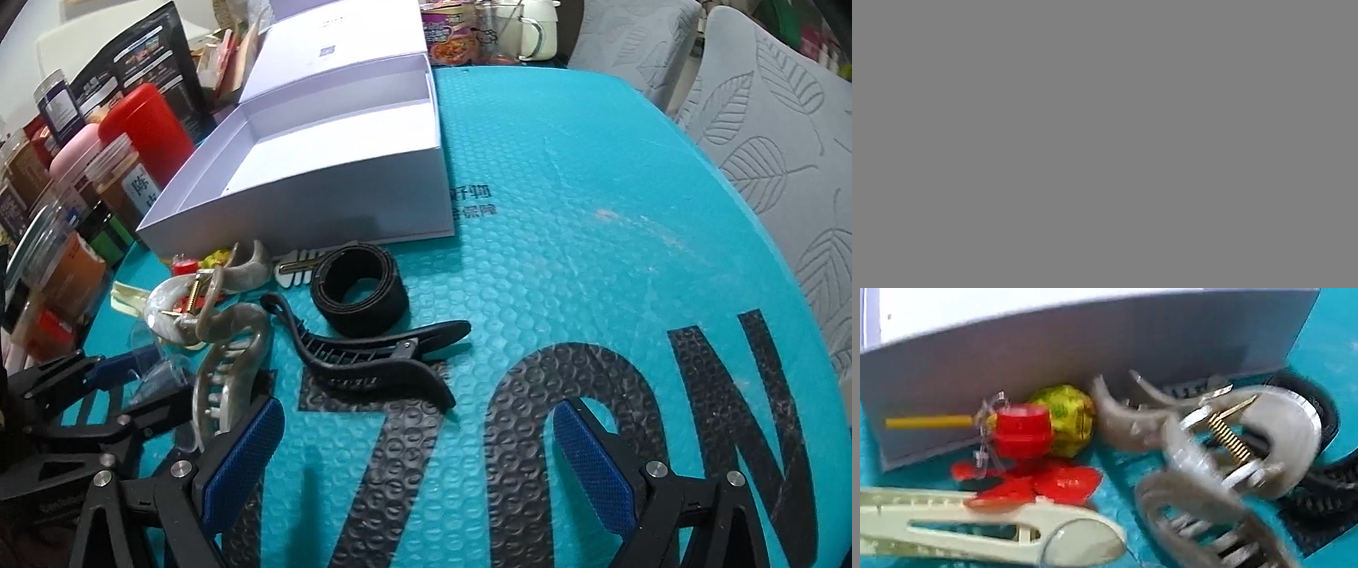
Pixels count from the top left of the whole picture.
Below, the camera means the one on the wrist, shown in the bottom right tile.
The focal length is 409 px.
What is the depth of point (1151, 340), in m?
0.159
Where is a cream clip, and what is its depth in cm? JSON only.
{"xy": [935, 522], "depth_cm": 11.9}
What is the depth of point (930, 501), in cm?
12.0
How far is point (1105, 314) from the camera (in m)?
0.139
